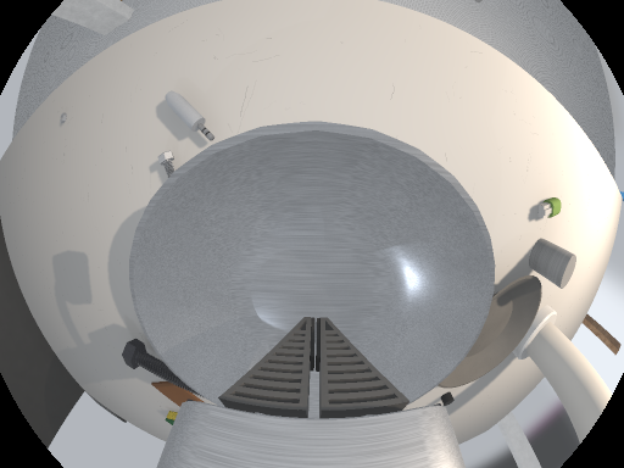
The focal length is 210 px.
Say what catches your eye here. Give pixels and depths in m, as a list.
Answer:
- bolt [168,162]: 0.104 m
- bowl [313,255]: 0.124 m
- cap [447,399]: 0.185 m
- cylinder [544,262]: 0.110 m
- plate [500,330]: 0.154 m
- plug [188,113]: 0.092 m

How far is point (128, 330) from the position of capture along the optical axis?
161 mm

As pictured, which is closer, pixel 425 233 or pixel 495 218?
pixel 425 233

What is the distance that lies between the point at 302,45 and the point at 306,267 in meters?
0.134

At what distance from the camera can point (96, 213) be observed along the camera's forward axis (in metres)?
0.119

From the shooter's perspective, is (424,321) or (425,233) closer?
(425,233)

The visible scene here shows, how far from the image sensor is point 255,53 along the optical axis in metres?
0.090

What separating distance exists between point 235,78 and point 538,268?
0.292m

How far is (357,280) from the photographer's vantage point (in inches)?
5.08

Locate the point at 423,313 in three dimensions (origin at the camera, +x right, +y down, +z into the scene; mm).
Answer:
(74, 53, 120)

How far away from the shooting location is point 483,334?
15.3 cm

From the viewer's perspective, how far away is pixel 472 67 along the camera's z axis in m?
0.085

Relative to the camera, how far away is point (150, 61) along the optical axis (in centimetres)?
8.4

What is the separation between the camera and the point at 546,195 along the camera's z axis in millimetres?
111

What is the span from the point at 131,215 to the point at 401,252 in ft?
0.627

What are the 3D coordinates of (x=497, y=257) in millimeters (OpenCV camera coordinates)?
(157, 20, 130)

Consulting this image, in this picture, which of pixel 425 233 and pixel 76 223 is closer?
pixel 425 233

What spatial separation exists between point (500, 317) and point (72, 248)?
0.478 meters
